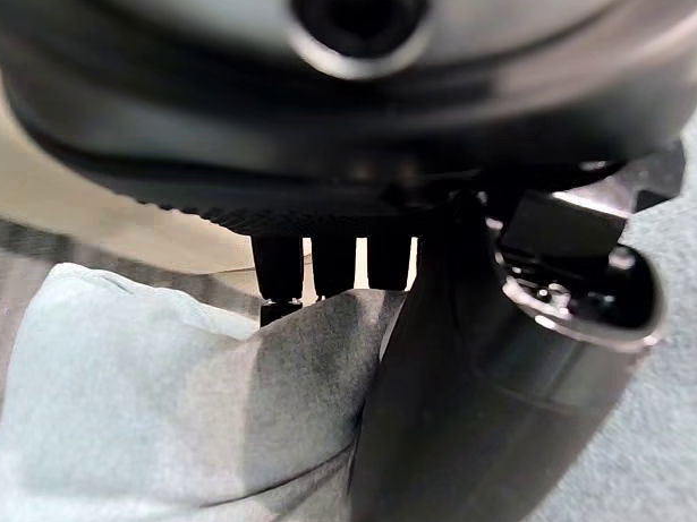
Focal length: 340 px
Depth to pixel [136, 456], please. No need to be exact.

0.10 m.

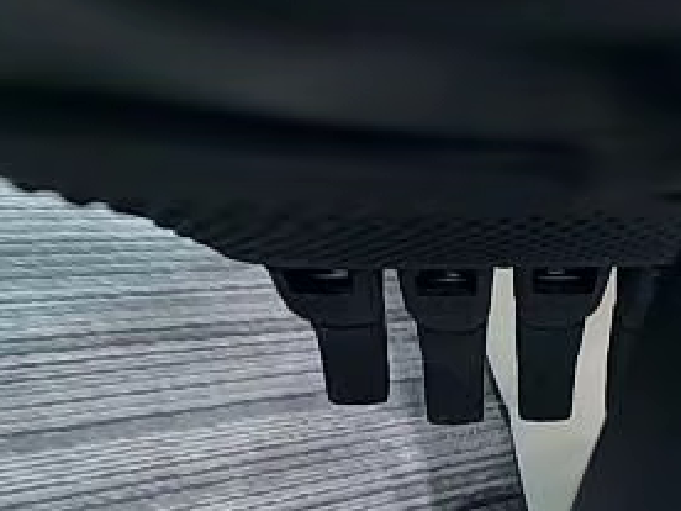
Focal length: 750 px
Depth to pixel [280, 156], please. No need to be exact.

0.06 m.

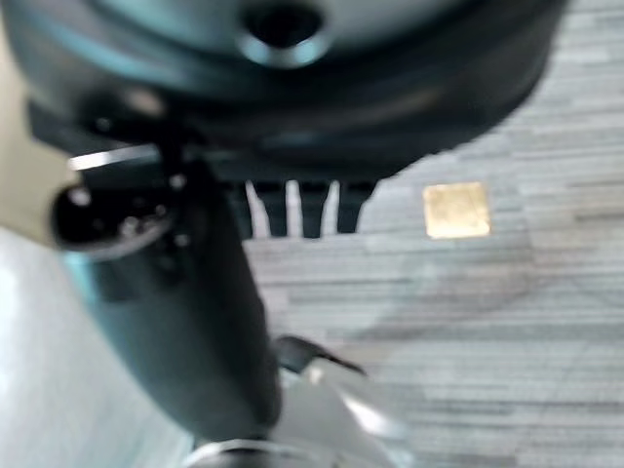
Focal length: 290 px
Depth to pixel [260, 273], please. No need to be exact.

0.63 m.

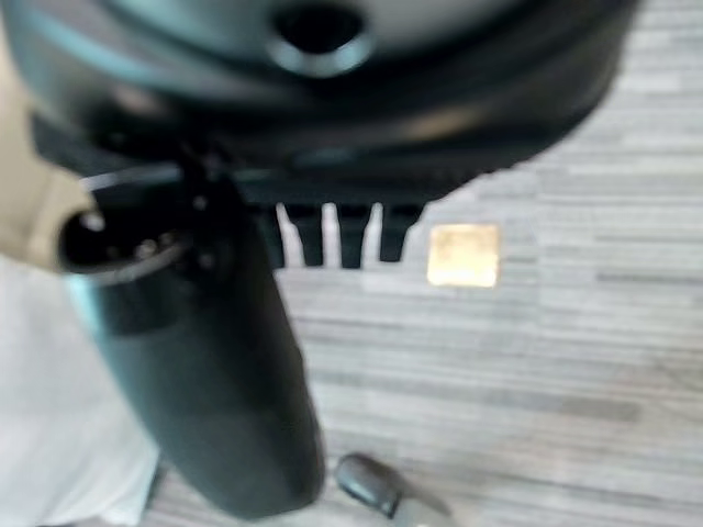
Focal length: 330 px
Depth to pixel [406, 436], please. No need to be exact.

0.58 m.

